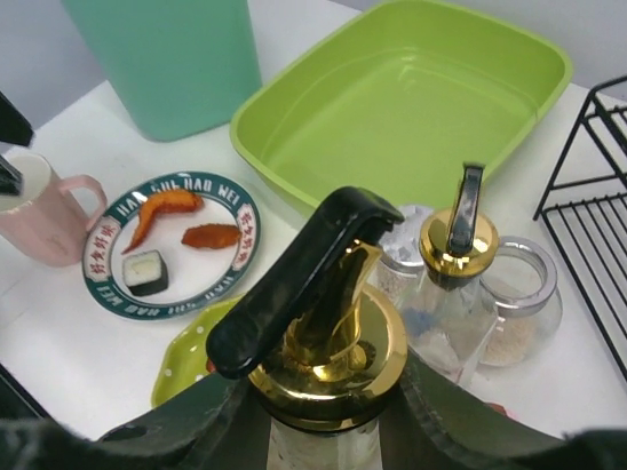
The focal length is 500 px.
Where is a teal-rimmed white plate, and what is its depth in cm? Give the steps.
Location: (206, 271)
Opposite edges: (84, 274), (258, 216)
Apparent size = sqrt((258 - 84)**2 + (274 - 216)**2) = 183 px
Physical size ~ 19.8 cm
Depth = focal length * physical size / apparent size = 500 * 19.8 / 183 = 54.1 cm
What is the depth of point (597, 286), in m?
0.490
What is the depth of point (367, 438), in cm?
11.6
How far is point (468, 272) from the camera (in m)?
0.219
